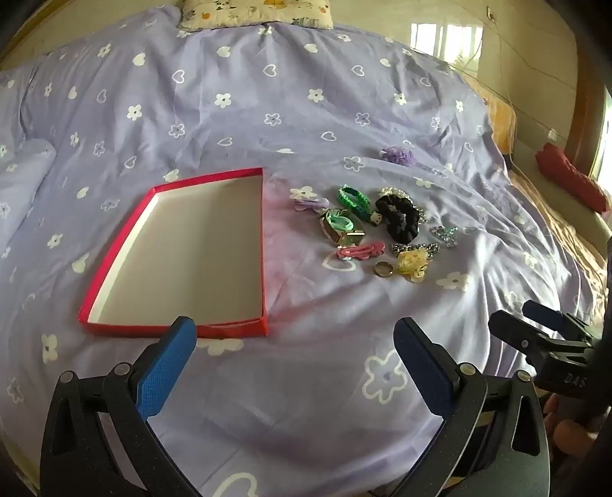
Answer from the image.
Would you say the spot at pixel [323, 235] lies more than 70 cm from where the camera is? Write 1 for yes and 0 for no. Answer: 0
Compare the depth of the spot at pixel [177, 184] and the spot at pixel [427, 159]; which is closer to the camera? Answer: spot at pixel [177, 184]
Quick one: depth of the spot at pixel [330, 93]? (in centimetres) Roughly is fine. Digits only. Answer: 53
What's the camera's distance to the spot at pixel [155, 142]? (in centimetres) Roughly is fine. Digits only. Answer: 46
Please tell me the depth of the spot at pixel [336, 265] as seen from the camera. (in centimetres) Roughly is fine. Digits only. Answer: 26
